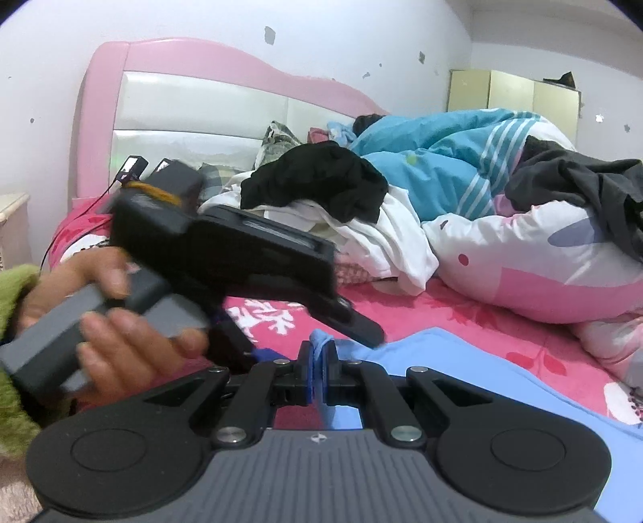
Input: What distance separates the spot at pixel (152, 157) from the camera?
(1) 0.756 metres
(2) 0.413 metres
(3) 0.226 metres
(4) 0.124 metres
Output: 1
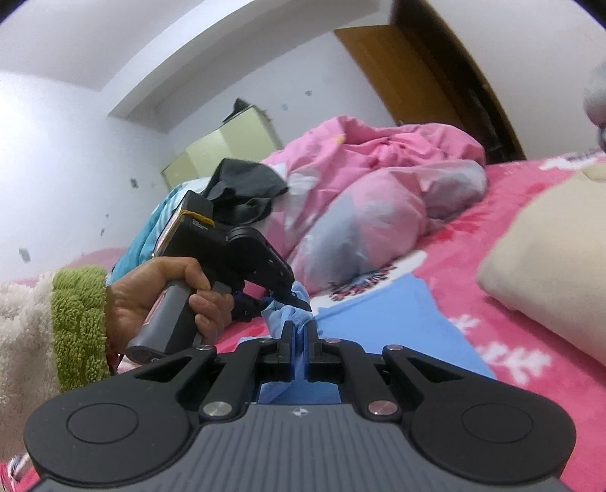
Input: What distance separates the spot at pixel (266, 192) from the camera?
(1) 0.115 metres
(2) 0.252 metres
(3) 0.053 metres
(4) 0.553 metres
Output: 4
